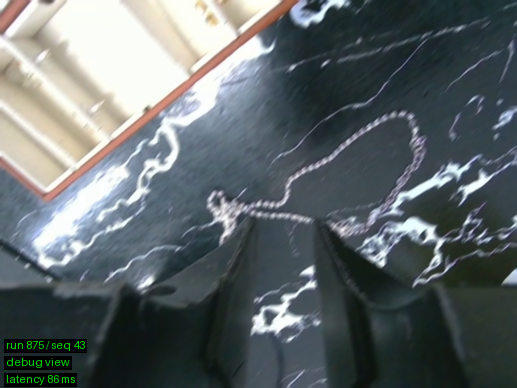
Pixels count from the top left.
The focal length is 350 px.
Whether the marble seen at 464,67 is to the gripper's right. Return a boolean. true
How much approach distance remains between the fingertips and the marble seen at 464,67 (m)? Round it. 0.06m ahead.
